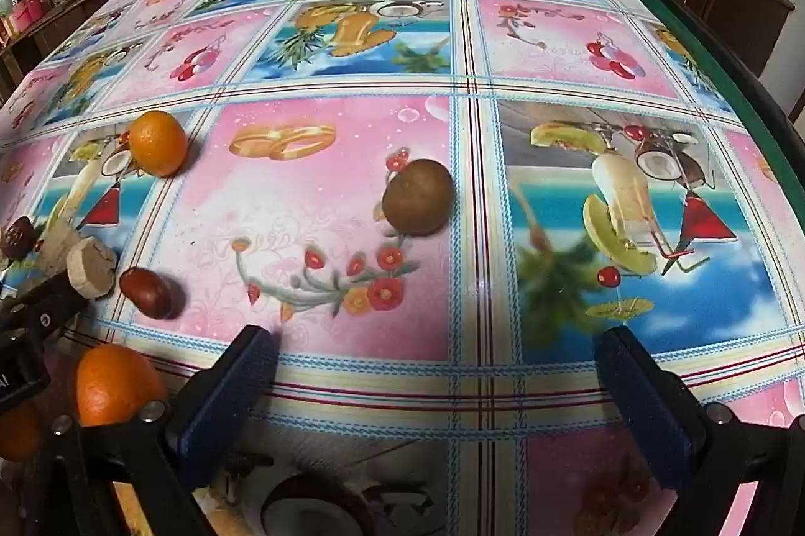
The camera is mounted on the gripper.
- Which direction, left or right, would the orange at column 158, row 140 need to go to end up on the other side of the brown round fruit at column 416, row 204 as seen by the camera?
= right
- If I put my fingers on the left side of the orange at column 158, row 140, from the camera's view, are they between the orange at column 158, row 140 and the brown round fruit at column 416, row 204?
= no
